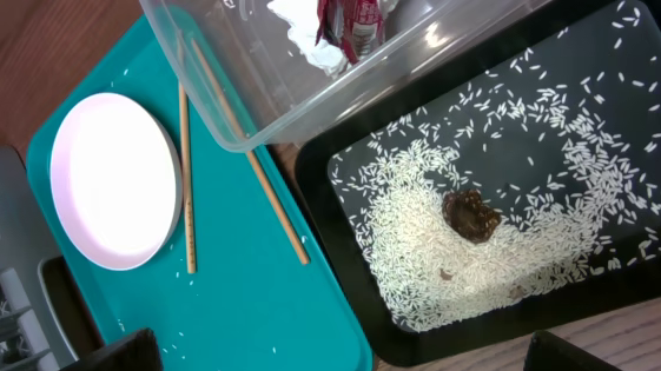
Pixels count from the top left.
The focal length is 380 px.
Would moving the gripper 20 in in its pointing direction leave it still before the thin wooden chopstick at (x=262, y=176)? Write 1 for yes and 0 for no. 0
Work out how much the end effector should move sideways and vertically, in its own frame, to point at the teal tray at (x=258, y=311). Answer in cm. left by 8.2 cm and down by 17.3 cm
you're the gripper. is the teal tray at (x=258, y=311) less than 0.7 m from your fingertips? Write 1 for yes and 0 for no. 1
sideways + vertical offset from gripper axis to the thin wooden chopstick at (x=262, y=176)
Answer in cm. left by 7.4 cm and down by 4.6 cm
